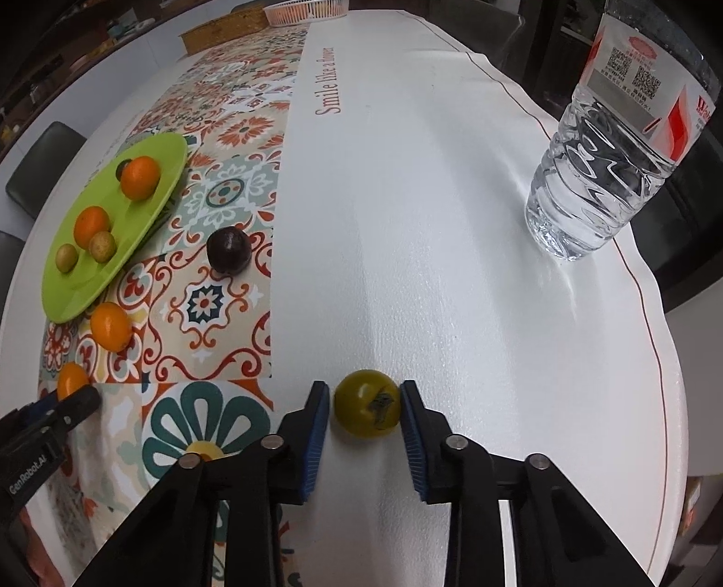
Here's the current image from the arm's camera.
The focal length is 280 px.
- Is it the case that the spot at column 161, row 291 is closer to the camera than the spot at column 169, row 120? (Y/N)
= Y
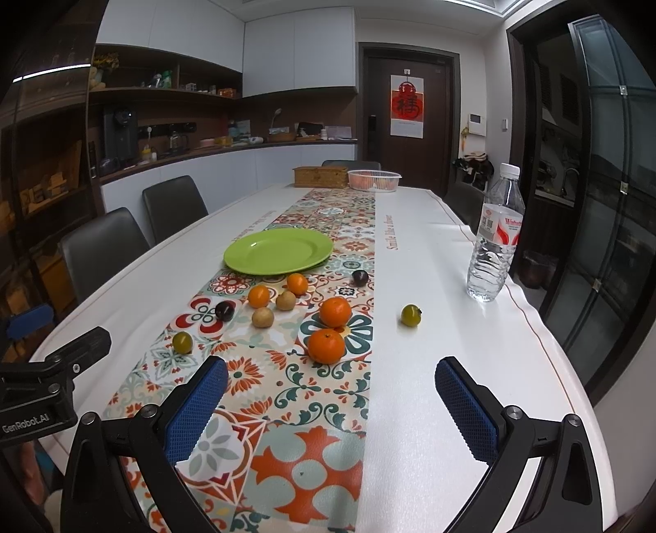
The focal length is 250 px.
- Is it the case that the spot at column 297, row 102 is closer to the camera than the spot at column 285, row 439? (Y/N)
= N
